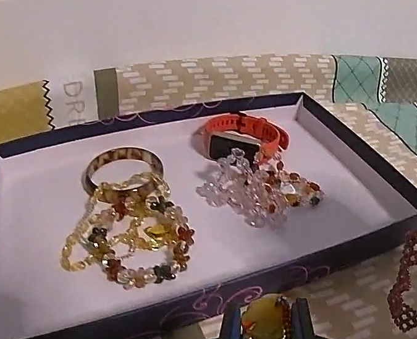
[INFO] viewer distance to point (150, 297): 206 millimetres
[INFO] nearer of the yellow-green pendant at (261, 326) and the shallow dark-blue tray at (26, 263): the yellow-green pendant
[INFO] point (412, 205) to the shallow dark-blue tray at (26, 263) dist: 277 millimetres
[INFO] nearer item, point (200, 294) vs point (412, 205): point (200, 294)
